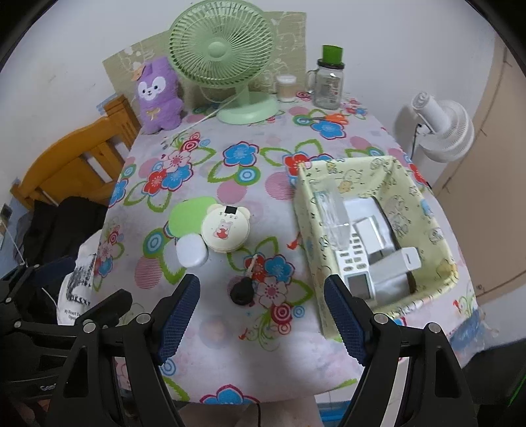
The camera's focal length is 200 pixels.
Q1. Is pulling the green lid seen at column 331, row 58 to the left in the photo a way to move it away from the purple plush toy?
A1. No.

Q2. Would the purple plush toy get closer to the centre if the camera's view shifted left?
A2. Yes.

